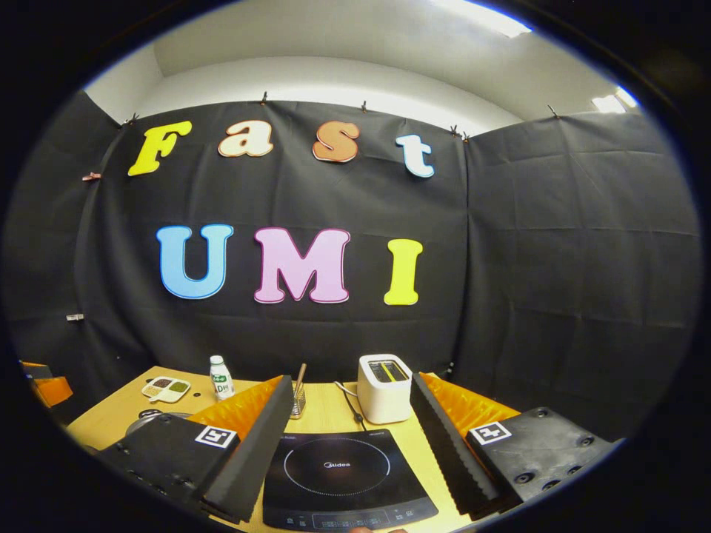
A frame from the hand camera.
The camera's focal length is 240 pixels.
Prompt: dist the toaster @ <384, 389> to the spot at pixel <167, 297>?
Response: roughly 35.0 inches

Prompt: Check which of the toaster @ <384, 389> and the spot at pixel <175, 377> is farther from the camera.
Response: the spot at pixel <175, 377>

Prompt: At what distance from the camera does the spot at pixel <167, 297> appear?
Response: roughly 28.7 inches

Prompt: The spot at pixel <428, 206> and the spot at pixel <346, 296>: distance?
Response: roughly 24.4 inches

